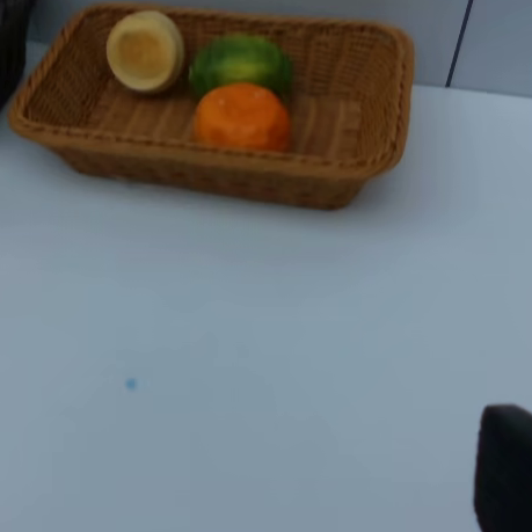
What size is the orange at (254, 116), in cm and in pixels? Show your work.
True size: about 7.1 cm
Edge pixels: (196, 110), (290, 120)
Size in pixels = sqrt((290 - 196)^2 + (120 - 110)^2) = 95 px
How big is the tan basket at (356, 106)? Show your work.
True size: about 29.3 cm
Edge pixels: (26, 82), (407, 121)
Size in pixels = sqrt((407 - 26)^2 + (121 - 82)^2) = 383 px
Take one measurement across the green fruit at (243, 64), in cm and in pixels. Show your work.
True size: about 8.3 cm
Edge pixels: (191, 66), (291, 64)
Size in pixels = sqrt((291 - 191)^2 + (66 - 64)^2) = 100 px
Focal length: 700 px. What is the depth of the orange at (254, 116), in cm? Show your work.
Depth = focal length * true size / size in pixels = 700 * 7.1 / 95 = 52.3 cm
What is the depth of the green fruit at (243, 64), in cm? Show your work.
Depth = focal length * true size / size in pixels = 700 * 8.3 / 100 = 58.1 cm
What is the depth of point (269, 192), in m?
0.53
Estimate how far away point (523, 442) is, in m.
0.10
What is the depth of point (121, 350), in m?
0.46
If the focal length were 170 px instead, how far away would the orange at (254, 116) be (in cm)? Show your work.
Depth = focal length * true size / size in pixels = 170 * 7.1 / 95 = 12.7 cm
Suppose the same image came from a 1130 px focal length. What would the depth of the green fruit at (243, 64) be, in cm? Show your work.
Depth = focal length * true size / size in pixels = 1130 * 8.3 / 100 = 93.8 cm
